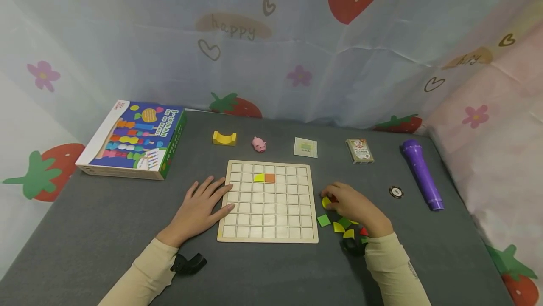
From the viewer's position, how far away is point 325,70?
1.873 ft

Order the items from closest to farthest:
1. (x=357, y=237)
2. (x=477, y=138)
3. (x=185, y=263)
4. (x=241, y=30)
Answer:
(x=185, y=263) < (x=241, y=30) < (x=357, y=237) < (x=477, y=138)

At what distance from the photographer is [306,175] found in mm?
588

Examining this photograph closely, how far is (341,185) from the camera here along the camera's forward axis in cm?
51.2

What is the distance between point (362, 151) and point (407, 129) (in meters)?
0.253

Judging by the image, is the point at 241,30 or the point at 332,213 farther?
the point at 332,213

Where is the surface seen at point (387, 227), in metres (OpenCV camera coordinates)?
(0.218, 0.159, 0.419)

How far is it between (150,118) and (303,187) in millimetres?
444

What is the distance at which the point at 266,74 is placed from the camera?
0.572 m

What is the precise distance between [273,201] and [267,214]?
39 mm

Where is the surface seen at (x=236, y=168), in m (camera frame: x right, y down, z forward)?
(-0.100, 0.045, 0.570)

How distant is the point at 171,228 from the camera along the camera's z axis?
1.370 ft

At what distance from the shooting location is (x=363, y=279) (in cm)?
45.8

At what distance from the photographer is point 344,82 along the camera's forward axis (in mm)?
604

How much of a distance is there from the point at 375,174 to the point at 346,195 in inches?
8.34

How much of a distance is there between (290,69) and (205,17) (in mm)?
229

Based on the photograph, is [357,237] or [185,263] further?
[357,237]

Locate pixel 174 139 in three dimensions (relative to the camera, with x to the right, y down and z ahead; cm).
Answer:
(-25.7, -3.8, 56.2)

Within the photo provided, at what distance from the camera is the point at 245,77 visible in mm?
577

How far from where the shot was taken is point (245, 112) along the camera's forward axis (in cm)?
68.7

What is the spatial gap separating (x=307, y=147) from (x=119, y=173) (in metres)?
0.478

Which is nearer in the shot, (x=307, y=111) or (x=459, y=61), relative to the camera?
(x=459, y=61)

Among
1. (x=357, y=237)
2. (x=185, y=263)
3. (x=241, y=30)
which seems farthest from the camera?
(x=357, y=237)
